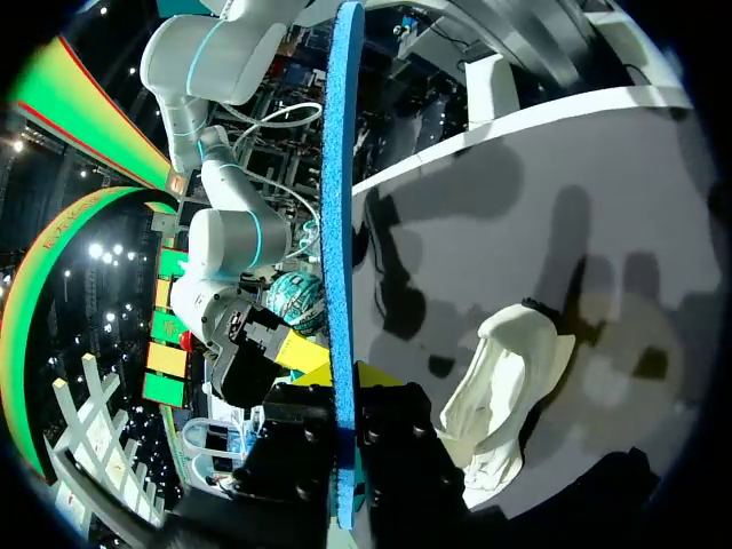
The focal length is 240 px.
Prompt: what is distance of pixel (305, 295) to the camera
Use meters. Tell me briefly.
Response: Pixel (305, 295) is at a depth of 0.743 m.

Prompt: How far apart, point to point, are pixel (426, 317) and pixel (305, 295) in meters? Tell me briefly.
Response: As the crow flies, pixel (426, 317) to pixel (305, 295) is 0.430 m.

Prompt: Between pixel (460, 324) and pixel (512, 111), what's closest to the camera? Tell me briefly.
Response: For pixel (460, 324) versus pixel (512, 111), closer to the camera is pixel (460, 324).

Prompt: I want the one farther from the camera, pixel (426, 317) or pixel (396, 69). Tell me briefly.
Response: From the camera's viewpoint, the farther of pixel (426, 317) and pixel (396, 69) is pixel (396, 69).

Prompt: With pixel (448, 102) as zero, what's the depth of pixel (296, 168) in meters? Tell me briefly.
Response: Pixel (296, 168) is farther from the camera than pixel (448, 102) by 0.863 m.

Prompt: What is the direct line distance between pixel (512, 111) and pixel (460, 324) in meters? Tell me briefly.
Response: The estimated distance from pixel (460, 324) to pixel (512, 111) is 0.629 m.

